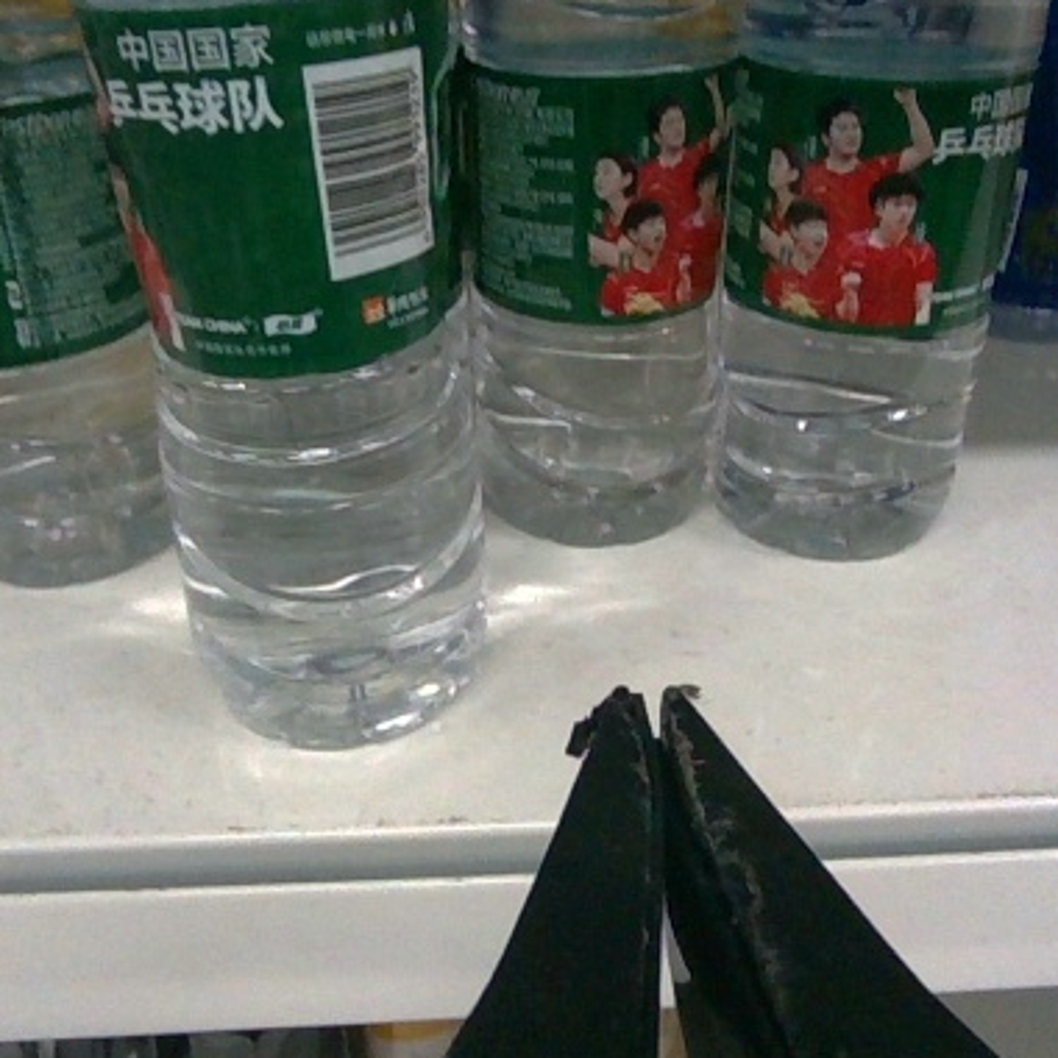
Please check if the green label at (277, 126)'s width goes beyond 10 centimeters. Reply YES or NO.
NO.
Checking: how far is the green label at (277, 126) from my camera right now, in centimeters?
15.6
